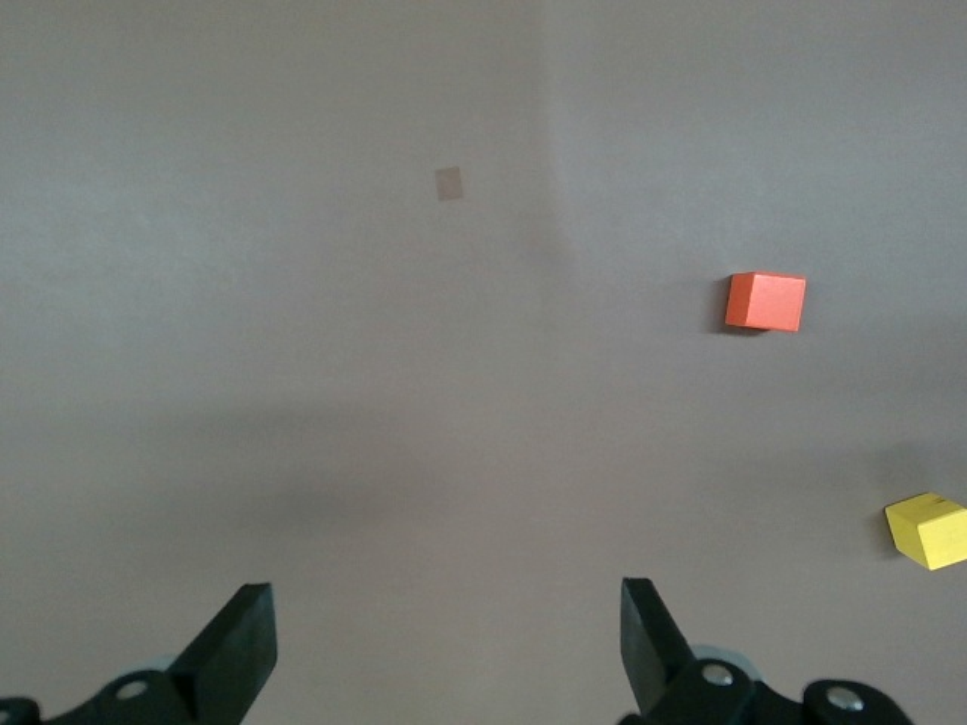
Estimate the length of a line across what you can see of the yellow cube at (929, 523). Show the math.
Physical span ≈ 6.8 cm
Opposite edges: (920, 494), (942, 565)
Apparent span = √((942 − 920)² + (565 − 494)²) = 74 px
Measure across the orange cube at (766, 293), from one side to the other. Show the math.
Physical span ≈ 5.0 cm
Opposite edges: (762, 327), (769, 272)
Apparent span = √((769 − 762)² + (327 − 272)²) = 55 px
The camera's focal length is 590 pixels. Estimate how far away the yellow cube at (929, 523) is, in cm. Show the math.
Distance from the camera = focal length × physical span / apparent span = 590 × 6.8 / 74 = 54.2 cm
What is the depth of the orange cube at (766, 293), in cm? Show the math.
Distance from the camera = focal length × physical span / apparent span = 590 × 5.0 / 55 = 53.6 cm
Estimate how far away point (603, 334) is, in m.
0.572
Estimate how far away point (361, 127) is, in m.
0.547
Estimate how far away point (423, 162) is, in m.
0.551
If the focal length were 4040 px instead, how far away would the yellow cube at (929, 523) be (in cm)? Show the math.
Distance from the camera = focal length × physical span / apparent span = 4040 × 6.8 / 74 = 371.2 cm
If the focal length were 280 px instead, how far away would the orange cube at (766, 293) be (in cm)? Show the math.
Distance from the camera = focal length × physical span / apparent span = 280 × 5.0 / 55 = 25.5 cm
